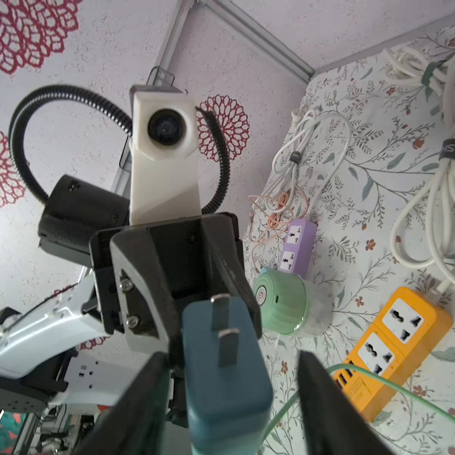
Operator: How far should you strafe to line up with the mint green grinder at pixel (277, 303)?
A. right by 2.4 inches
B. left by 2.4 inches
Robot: A
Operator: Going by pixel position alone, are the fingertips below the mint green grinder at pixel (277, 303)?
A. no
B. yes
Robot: B
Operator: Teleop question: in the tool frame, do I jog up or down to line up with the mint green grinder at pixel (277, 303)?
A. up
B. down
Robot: B
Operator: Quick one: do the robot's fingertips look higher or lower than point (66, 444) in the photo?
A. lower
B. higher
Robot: B
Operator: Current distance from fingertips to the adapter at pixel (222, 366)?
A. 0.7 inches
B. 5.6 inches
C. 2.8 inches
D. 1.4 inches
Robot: A
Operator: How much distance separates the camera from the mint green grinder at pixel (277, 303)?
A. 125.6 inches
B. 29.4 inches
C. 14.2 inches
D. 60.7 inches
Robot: C
